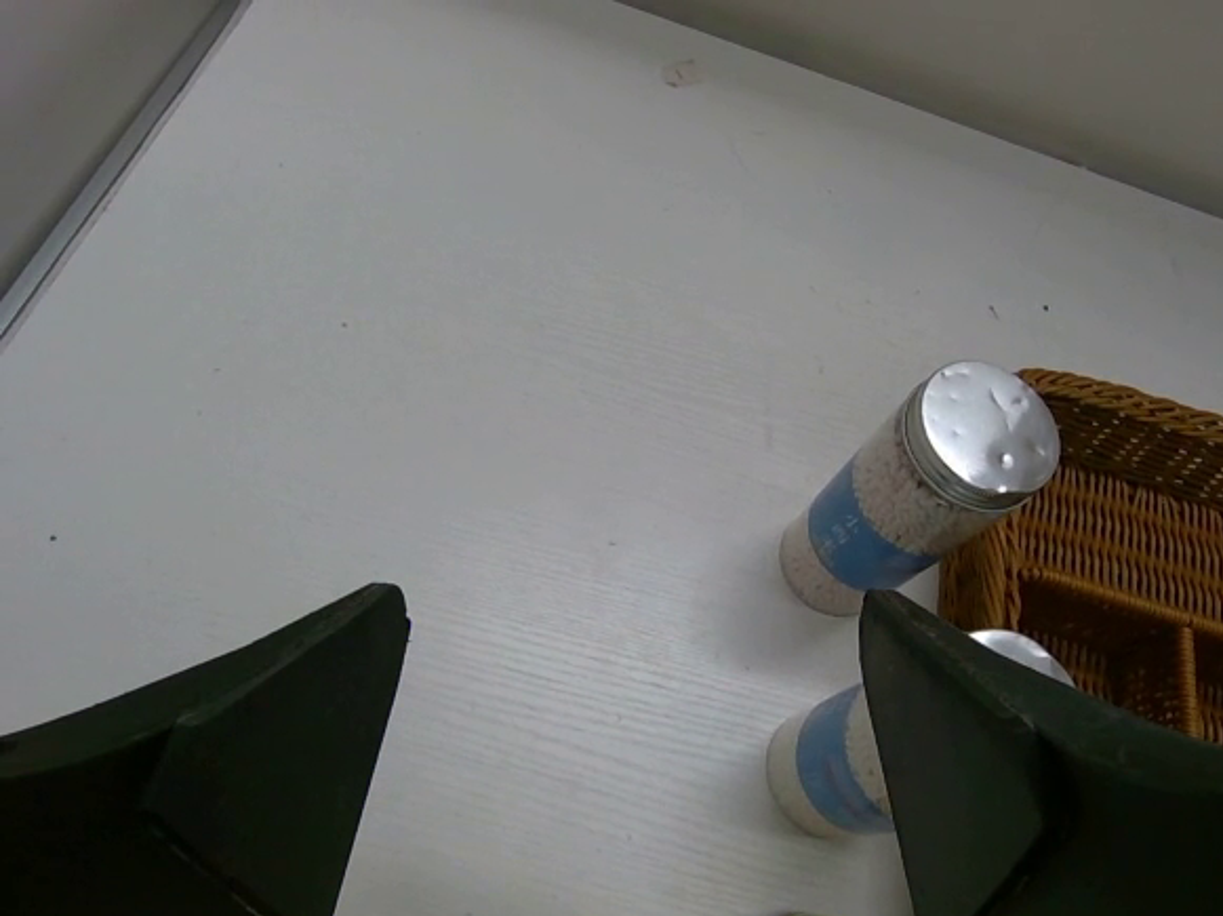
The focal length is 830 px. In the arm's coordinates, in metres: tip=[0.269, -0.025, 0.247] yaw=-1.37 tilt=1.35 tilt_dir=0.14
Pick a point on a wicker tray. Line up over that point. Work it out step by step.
Wicker tray: pixel (1175, 567)
Where the gripper would land: (514, 788)
Gap right in the image ≈ 0.365 m
Gap up in the image ≈ 0.130 m
Image right, in the arm's axes = (cos(yaw), sin(yaw)) = (cos(-1.37), sin(-1.37)) = (0.199, -0.980)
Image up, in the arm's axes = (-sin(yaw), cos(yaw)) = (0.980, 0.199)
Move = gap right × image right + gap up × image up = 0.365 × (0.199, -0.980) + 0.130 × (0.980, 0.199) = (0.200, -0.332) m
New position = tip + move = (0.269, -0.025) + (0.200, -0.332) = (0.469, -0.357) m
Length of the move = √(0.200² + (-0.332)²) = 0.388 m
Lined up already (within 0.02 m)? 0.388 ≥ 0.02, so no
